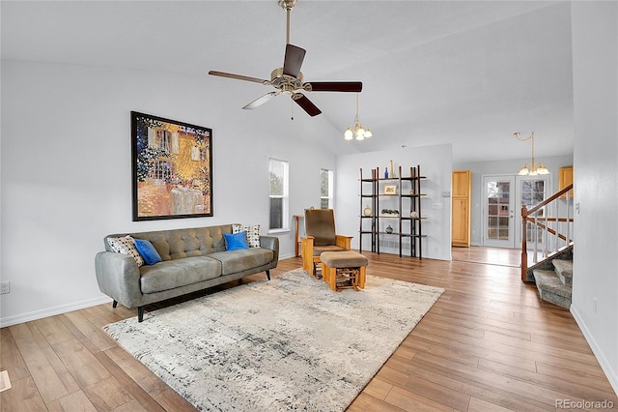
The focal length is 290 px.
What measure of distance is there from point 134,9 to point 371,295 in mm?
3754

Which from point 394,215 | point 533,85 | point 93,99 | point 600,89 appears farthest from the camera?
point 394,215

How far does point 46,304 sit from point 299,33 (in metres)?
4.00

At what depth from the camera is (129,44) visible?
9.71 feet

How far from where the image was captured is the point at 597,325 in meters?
2.29

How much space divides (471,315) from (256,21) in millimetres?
3722

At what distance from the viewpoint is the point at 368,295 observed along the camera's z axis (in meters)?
3.70

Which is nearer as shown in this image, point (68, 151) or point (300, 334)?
point (300, 334)

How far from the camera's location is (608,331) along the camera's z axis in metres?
2.03

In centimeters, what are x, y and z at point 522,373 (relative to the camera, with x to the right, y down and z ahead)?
(148, 116, 203)

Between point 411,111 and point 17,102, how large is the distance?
19.3 feet

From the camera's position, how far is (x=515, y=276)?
15.5 ft

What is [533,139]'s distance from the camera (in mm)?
6492

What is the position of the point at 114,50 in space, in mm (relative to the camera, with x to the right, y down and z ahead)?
(-2027, -1615, 3047)

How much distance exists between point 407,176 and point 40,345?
253 inches

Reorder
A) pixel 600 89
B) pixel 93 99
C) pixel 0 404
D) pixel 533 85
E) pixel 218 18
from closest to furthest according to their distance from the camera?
1. pixel 0 404
2. pixel 600 89
3. pixel 218 18
4. pixel 93 99
5. pixel 533 85

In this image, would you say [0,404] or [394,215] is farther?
[394,215]

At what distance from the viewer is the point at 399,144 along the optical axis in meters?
7.38

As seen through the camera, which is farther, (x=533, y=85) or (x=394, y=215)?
(x=394, y=215)

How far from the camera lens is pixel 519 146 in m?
7.00

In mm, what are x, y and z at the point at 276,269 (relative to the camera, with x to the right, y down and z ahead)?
(-569, 1113, 5148)

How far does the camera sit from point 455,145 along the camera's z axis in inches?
287

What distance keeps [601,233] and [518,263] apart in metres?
4.08
